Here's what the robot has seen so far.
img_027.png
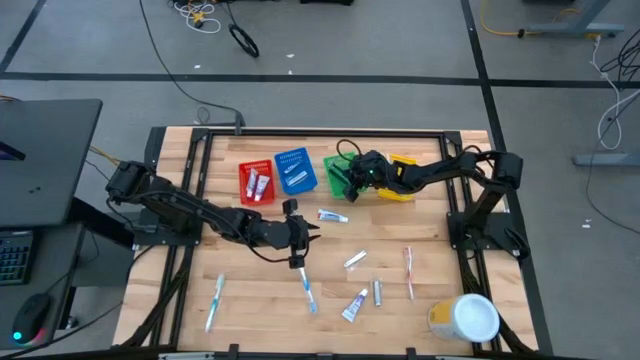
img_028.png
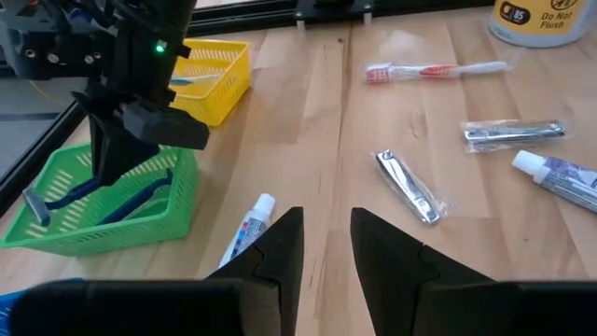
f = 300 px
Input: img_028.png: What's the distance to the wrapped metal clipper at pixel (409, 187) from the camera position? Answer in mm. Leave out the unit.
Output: 269
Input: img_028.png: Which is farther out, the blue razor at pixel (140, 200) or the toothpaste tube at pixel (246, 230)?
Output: blue razor
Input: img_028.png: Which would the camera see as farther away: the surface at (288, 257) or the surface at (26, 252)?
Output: surface at (26, 252)
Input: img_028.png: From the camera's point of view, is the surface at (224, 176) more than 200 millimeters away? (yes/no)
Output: yes
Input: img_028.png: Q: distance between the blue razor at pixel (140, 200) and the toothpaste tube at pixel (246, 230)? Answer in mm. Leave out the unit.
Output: 130
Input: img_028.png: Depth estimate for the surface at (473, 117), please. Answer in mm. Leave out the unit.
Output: 315
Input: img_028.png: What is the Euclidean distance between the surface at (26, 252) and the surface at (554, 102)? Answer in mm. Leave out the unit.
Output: 571
